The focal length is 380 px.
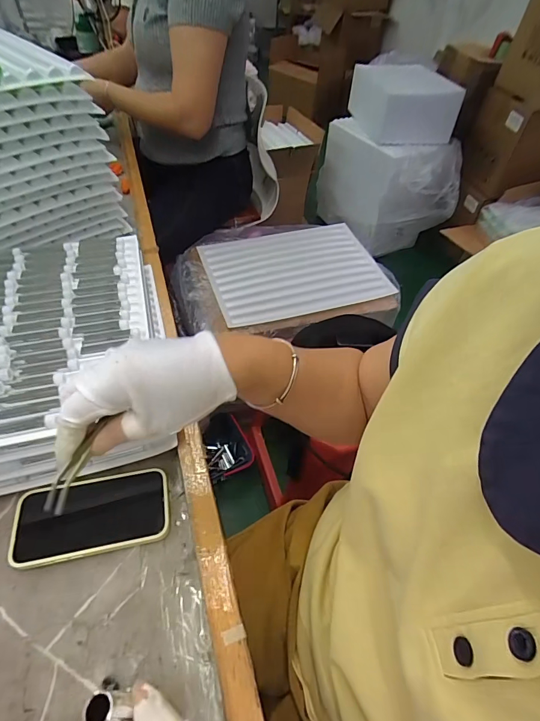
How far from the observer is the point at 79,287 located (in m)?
0.489

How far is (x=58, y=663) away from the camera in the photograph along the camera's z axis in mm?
328

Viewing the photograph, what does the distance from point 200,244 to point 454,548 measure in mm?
1001

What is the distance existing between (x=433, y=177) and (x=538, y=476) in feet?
5.574

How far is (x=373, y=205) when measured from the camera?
1716 mm

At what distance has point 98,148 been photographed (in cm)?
60.3

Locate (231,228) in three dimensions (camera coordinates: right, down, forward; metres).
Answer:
(-0.119, -0.405, 1.168)

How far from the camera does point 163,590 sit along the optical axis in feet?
1.206

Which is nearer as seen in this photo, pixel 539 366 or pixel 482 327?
pixel 539 366

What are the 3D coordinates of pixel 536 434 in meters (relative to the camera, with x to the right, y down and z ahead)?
(0.123, 0.034, 0.176)

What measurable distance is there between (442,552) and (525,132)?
178.5 centimetres

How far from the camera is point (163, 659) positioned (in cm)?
33.4

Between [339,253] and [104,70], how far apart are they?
0.915 m

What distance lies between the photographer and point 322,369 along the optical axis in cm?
34.3

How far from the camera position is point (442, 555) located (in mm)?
214

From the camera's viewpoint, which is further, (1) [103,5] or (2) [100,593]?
(1) [103,5]

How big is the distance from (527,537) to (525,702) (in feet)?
0.238

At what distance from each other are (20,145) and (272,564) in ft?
2.104

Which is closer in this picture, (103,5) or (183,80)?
(183,80)

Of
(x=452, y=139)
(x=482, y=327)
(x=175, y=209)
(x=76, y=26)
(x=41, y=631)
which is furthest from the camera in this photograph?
(x=452, y=139)

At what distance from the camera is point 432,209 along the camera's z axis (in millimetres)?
1659

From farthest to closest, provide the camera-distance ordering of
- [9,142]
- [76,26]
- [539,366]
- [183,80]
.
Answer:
[76,26], [183,80], [9,142], [539,366]

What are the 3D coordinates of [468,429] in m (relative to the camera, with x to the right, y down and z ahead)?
(0.110, 0.038, 0.212)
